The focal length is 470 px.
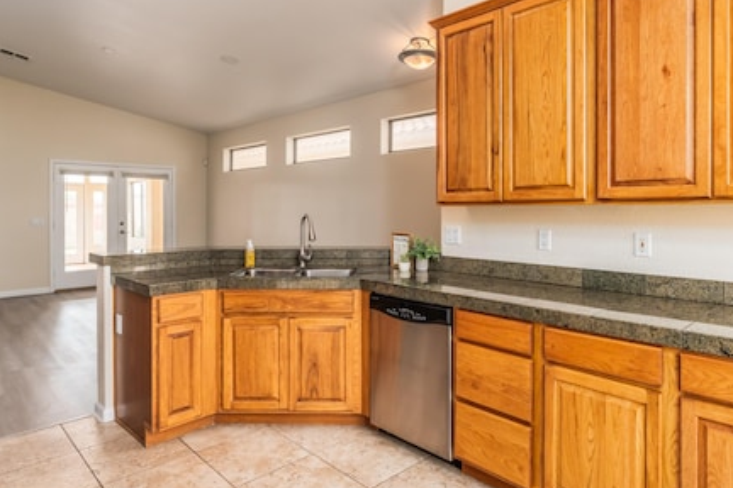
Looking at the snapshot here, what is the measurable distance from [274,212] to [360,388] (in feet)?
16.1

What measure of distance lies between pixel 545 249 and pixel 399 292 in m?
0.82

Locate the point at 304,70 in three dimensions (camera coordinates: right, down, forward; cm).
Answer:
(-68, -193, 514)

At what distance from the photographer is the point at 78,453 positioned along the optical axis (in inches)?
103

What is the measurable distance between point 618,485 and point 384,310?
130cm

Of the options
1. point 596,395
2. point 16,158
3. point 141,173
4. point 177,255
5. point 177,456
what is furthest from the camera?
point 141,173

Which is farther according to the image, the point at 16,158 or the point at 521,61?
the point at 16,158

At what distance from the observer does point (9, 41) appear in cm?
534

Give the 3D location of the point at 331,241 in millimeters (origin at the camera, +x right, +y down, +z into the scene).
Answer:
(-462, -46, 6385)

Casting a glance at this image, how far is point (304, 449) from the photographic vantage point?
2.63m

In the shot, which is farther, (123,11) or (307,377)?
(123,11)

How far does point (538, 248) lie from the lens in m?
2.56

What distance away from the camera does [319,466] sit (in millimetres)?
2453

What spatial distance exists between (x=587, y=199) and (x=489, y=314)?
0.68 metres

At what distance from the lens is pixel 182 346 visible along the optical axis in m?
2.70

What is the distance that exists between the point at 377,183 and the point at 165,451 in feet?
12.5

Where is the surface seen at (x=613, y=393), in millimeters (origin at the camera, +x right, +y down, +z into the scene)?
(904, 545, 1728)

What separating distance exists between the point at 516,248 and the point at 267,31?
10.2ft

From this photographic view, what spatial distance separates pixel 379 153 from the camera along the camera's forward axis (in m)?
5.65

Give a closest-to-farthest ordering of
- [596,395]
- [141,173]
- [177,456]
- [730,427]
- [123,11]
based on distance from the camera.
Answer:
[730,427] → [596,395] → [177,456] → [123,11] → [141,173]

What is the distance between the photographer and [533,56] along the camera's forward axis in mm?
2201

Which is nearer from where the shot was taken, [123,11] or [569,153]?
[569,153]

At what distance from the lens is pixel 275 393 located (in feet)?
9.31
